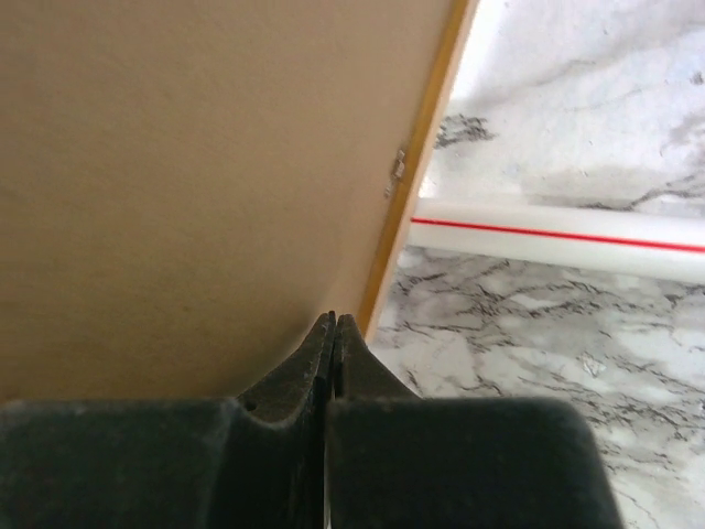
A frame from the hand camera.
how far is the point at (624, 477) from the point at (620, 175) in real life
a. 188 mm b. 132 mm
b
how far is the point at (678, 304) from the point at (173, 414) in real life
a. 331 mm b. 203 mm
b
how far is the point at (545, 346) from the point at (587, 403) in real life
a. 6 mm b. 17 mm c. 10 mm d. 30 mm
d
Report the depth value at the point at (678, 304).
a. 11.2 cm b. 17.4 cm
b
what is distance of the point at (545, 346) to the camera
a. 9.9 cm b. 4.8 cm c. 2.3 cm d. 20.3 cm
d
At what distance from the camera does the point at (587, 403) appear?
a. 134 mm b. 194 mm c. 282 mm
b
